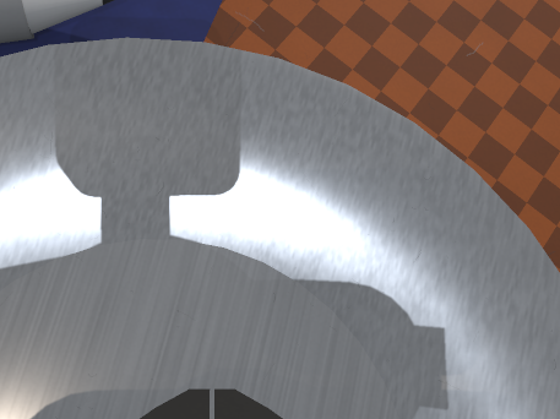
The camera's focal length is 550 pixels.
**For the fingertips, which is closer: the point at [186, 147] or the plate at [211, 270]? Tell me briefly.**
Closest is the plate.

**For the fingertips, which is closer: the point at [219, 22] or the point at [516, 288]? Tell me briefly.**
Closest is the point at [516, 288].

